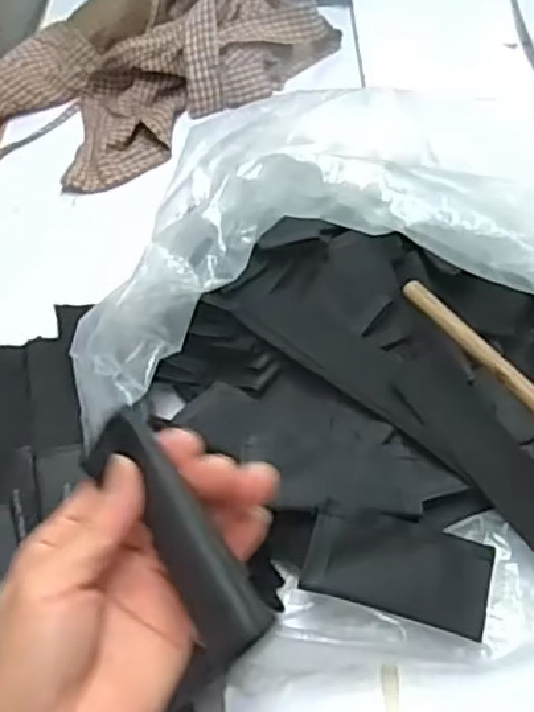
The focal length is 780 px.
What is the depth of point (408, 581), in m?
0.436
